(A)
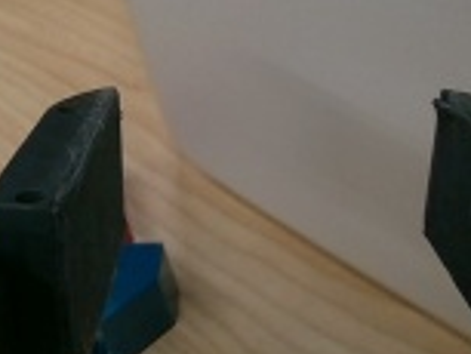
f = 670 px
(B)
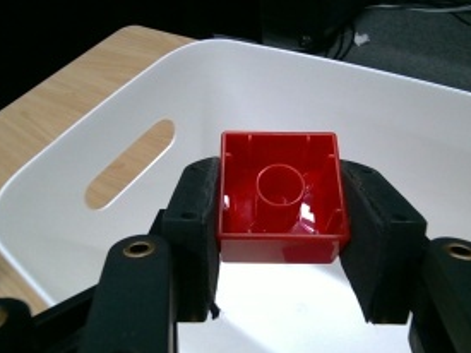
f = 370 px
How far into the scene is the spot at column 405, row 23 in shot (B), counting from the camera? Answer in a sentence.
The distance between the lens and the spot at column 405, row 23 in shot (B) is 166.7 cm.

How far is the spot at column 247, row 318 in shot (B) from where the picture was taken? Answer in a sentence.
The distance between the camera and the spot at column 247, row 318 in shot (B) comes out to 27.2 cm.

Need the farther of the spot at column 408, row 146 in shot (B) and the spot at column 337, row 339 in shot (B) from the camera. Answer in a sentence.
Comparing how far the spot at column 408, row 146 in shot (B) and the spot at column 337, row 339 in shot (B) are from the camera, the farther is the spot at column 337, row 339 in shot (B).

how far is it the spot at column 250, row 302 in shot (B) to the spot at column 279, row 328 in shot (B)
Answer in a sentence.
Going straight from the spot at column 250, row 302 in shot (B) to the spot at column 279, row 328 in shot (B) covers 2.9 cm.

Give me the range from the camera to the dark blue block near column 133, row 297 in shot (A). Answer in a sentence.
Looking through the camera, the dark blue block near column 133, row 297 in shot (A) is about 20.1 cm away.

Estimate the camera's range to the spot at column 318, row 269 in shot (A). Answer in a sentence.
Seen from the camera, the spot at column 318, row 269 in shot (A) lies at a depth of 23.4 cm.

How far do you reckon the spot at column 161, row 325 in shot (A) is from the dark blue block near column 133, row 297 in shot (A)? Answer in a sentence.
Measured in 3D, the distance from the spot at column 161, row 325 in shot (A) to the dark blue block near column 133, row 297 in shot (A) is 2.3 cm.

